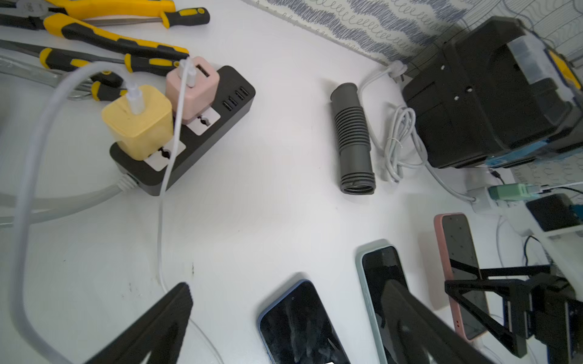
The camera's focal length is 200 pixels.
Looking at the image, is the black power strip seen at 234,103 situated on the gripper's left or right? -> Left
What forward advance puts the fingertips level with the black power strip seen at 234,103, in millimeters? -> Around 174 millimeters
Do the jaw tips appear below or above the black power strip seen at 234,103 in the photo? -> Below
